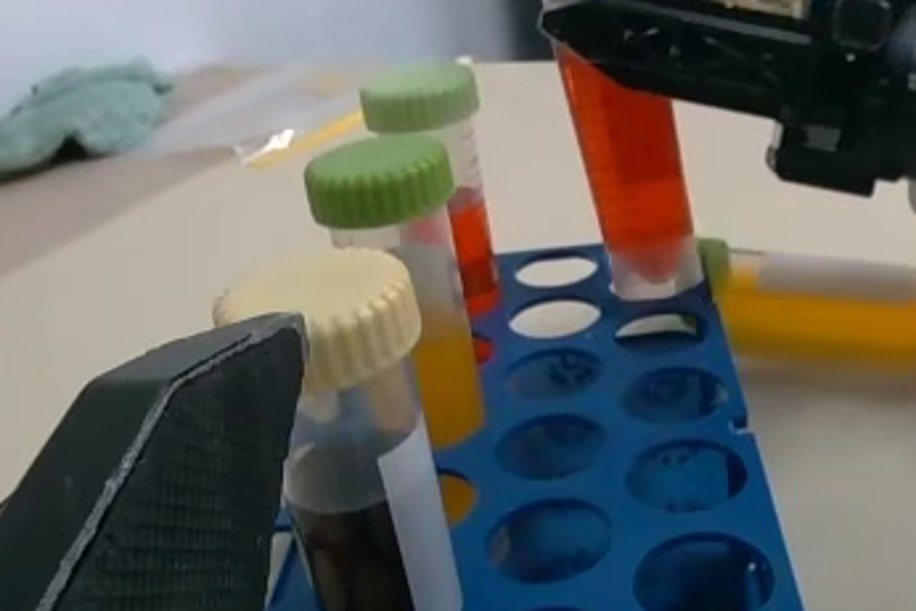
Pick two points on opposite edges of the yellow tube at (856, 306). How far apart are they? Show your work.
Actual size ≈ 3.5 cm
Opposite edges: (849, 366), (862, 264)
Size in pixels = sqrt((862 - 849)^2 + (366 - 264)^2) = 103 px
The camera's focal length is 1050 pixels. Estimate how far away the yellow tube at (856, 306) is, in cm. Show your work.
Depth = focal length * actual size / size in pixels = 1050 * 3.5 / 103 = 35.7 cm
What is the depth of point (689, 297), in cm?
31.4
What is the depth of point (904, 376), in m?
0.336
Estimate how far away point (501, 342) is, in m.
0.303
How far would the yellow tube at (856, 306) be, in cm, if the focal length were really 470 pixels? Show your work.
Depth = focal length * actual size / size in pixels = 470 * 3.5 / 103 = 16.0 cm
